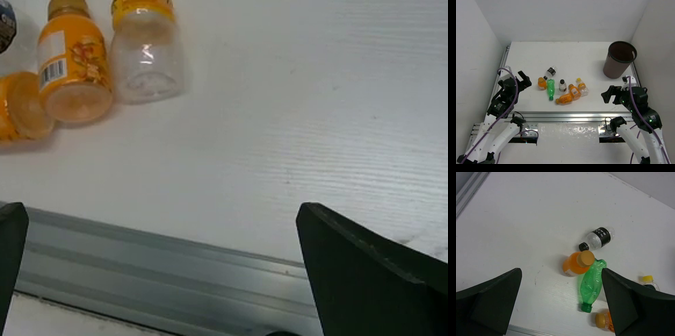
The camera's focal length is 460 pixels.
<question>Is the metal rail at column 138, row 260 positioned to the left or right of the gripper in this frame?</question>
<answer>left</answer>
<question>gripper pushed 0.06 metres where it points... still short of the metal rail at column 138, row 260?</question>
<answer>Yes</answer>
